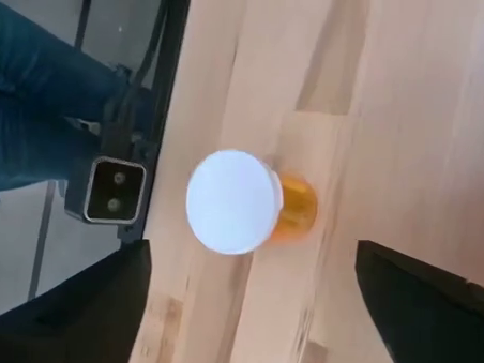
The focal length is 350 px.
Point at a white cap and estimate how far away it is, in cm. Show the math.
Location: (235, 196)
Endpoints: (216, 250), (249, 154)
Span in the image = sqrt((249 - 216)^2 + (250 - 154)^2) = 102 px
Real span: about 4.4 cm
Distance from the camera = focal length * real span / span in the image = 350 * 4.4 / 102 = 15.1 cm
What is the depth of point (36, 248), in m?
1.858
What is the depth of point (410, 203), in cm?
17.1
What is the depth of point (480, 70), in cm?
16.1
